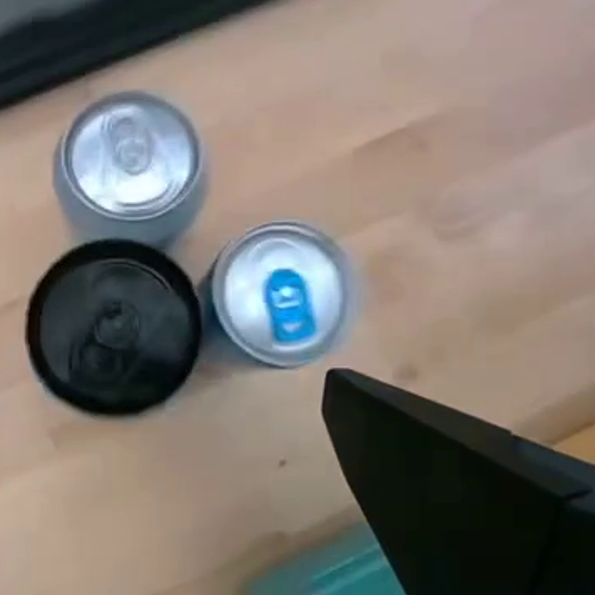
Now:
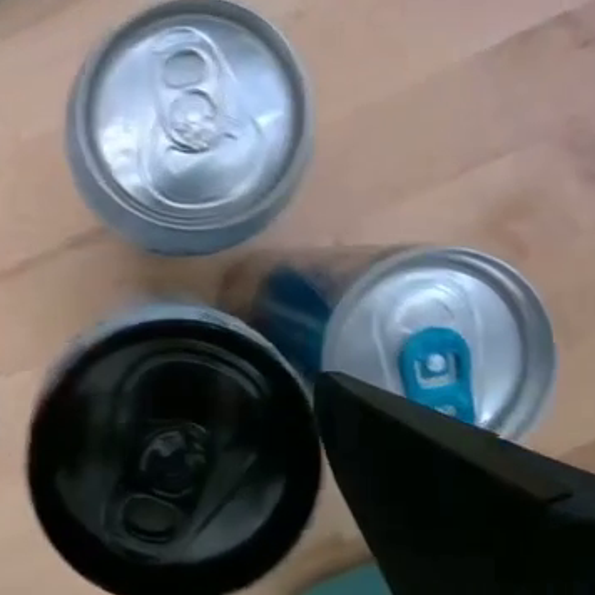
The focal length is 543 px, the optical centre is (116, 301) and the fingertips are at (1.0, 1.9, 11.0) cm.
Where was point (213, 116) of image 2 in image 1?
[143, 153]
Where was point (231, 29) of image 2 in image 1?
[154, 109]
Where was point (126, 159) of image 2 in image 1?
[91, 180]
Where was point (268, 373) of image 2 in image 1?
[169, 280]
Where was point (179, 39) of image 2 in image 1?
[122, 111]
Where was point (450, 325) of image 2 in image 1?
[292, 267]
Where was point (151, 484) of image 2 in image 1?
[100, 341]
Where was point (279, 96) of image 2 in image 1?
[185, 146]
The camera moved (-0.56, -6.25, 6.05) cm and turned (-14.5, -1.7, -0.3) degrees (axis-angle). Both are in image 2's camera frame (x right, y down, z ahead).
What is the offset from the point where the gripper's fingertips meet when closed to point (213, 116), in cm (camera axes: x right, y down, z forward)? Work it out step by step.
Match in image 1: (143, 153)
Lens distortion: small
Corrected for the turn = (143, 153) rotated by (14.5, 1.7, 0.3) degrees = (164, -10)
Disparity in y = -10 − 116 = -126 px
Pixels from centre = -10 − 301 = -311 px
Depth = (focal length × move down − pixels from centre × move ahead) ÷ disparity = (543 × (-6.25) − (-311) × 6.05) ÷ (-126) = (-3393.75 − (-1881.55)) ÷ (-126) = -1512.2 ÷ (-126) = 12.0 cm
Right of the camera = (x − centre x) × depth ÷ focal length = (213 − 116) × 12.0 ÷ 543 = 2.1 cm
Down from the camera = (y − centre y) × depth ÷ focal length = (116 − 301) × 12.0 ÷ 543 = -4.1 cm
Offset = (right, down, depth) − fingertips = (2.1, -4.1, 12.0) − (1.0, 1.9, 11.0) = (1.1, -6.0, 1.0) cm
Is that point where the fingertips would close? no
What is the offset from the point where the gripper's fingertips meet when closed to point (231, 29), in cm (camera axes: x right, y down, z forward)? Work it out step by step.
Match in image 1: (154, 109)
Lens distortion: small
Corrected for the turn = (154, 109) rotated by (14.5, 1.7, 0.3) degrees = (178, -65)
Disparity in y = -65 − 29 = -94 px
Pixels from centre = -65 − 301 = -366 px
Depth = (focal length × move down − pixels from centre × move ahead) ÷ disparity = (543 × (-6.25) − (-366) × 6.05) ÷ (-94) = (-3393.75 − (-2214.3)) ÷ (-94) = -1179.45 ÷ (-94) = 12.5 cm
Right of the camera = (x − centre x) × depth ÷ focal length = (231 − 116) × 12.5 ÷ 543 = 2.6 cm
Down from the camera = (y − centre y) × depth ÷ focal length = (29 − 301) × 12.5 ÷ 543 = -6.3 cm
Offset = (right, down, depth) − fingertips = (2.6, -6.3, 12.5) − (1.0, 1.9, 11.0) = (1.6, -8.2, 1.5) cm
Is that point where the fingertips would close? no
